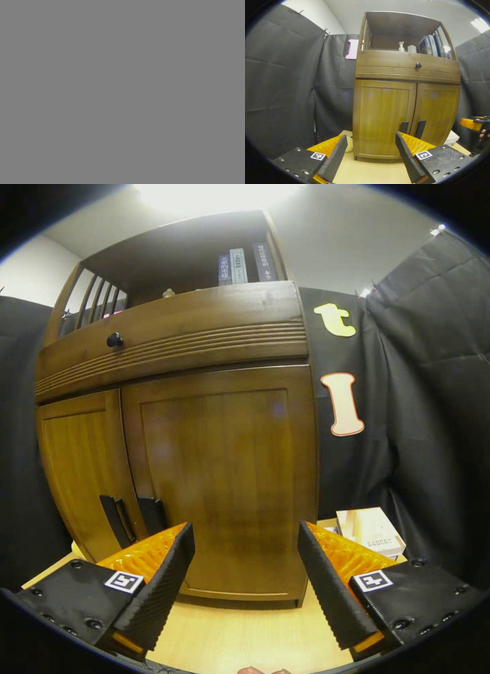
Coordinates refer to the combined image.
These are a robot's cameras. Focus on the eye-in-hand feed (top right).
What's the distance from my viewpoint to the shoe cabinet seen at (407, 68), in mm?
353 millimeters
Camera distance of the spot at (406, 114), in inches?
14.5 inches
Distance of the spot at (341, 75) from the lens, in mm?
981 millimeters
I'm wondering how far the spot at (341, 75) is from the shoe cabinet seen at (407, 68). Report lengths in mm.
778 millimeters
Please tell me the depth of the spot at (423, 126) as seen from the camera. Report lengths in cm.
34.7 centimeters
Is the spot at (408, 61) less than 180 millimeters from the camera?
no
